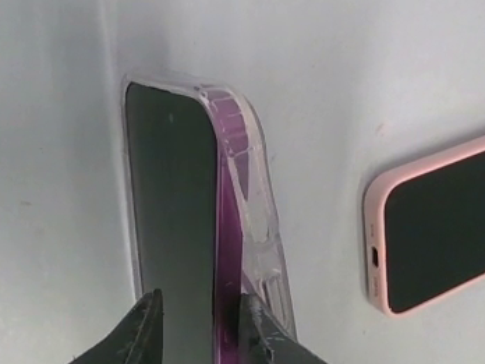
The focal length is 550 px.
Prompt: Work out how far the gripper fingertips are from the purple phone near x=178, y=265. Answer in a sentence.
Response: Measured from the fingertips, the purple phone near x=178, y=265 is 1.9 cm away.

Prompt: Figure out whether the pink case near x=481, y=210 lies left or right of the hand. Answer in a sentence.
Response: To bring the tool in line with the pink case near x=481, y=210, nudge it right.

